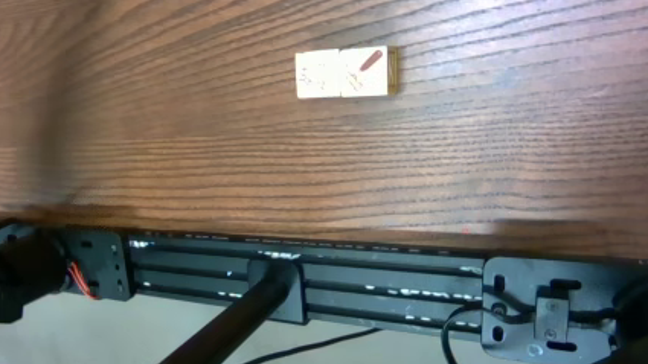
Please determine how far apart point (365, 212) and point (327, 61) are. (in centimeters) 11.3 cm
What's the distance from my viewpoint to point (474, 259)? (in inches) 12.7 in
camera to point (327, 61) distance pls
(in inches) 12.9 in
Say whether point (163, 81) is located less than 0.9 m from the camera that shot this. yes
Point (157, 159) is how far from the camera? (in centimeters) 42.8 cm
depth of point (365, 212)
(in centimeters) 37.1 cm
